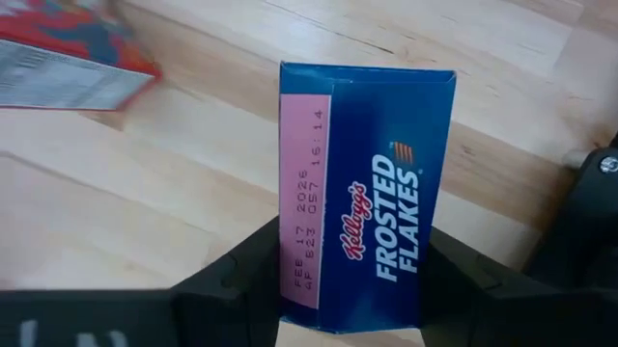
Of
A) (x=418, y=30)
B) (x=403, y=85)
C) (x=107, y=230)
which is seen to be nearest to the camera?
(x=403, y=85)

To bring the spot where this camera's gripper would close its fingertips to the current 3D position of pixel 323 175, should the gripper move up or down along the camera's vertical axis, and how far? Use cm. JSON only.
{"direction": "up", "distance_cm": 1.9}

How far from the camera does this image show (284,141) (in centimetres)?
8.0

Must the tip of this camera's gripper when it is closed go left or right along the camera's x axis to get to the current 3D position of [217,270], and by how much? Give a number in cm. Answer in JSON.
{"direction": "left", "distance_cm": 3.0}

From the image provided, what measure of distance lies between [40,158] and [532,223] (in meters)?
0.338

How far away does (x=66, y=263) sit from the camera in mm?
227

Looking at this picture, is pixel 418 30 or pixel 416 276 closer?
pixel 416 276

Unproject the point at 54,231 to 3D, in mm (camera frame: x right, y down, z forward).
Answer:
(-184, 39, 223)

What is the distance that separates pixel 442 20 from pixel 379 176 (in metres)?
0.159

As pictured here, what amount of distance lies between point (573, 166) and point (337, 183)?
20.4 centimetres

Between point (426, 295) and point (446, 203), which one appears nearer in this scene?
point (426, 295)

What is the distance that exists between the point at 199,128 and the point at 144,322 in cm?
18.4

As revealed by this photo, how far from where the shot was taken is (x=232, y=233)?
8.60 inches

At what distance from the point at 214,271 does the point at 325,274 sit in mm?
30

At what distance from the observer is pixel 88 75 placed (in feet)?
0.468

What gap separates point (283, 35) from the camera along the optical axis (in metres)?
0.193

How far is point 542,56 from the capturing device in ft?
0.624

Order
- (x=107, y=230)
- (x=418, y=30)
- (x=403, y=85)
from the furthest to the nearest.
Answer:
(x=107, y=230) → (x=418, y=30) → (x=403, y=85)

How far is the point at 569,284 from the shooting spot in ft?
0.631

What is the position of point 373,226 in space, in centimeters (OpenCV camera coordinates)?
(1.6, 1.2, 7.9)

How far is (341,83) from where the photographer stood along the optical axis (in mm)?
74

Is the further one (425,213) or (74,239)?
(74,239)

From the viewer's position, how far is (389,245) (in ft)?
0.261

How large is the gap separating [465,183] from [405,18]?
0.111 meters

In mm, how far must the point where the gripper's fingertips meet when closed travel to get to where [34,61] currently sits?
131

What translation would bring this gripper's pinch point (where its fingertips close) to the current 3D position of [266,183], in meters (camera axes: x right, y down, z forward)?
(-0.041, -0.014, 0.102)

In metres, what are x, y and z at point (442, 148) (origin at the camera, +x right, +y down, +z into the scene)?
(0.032, -0.007, 0.076)
